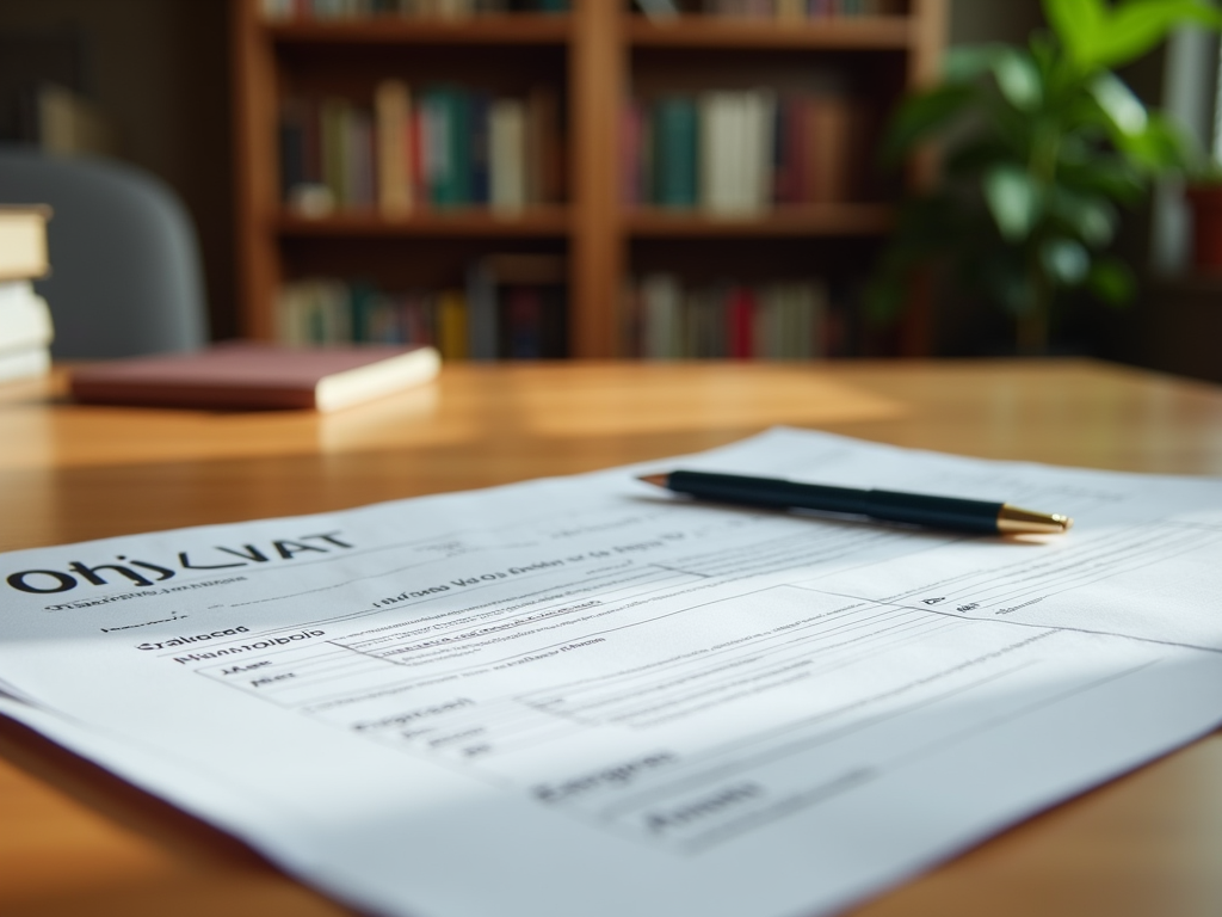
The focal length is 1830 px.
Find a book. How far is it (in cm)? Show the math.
Pixel: (257, 375)
Endpoints: (69, 383), (437, 368)
Size in the image = sqrt((437 - 69)**2 + (383 - 368)**2) = 368 px
Real size ~ 21.0 cm
Distance from the camera = focal length * real size / size in the image = 1830 * 21.0 / 368 = 104.4 cm
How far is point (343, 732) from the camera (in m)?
0.691
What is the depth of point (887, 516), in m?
0.815
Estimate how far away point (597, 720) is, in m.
0.694
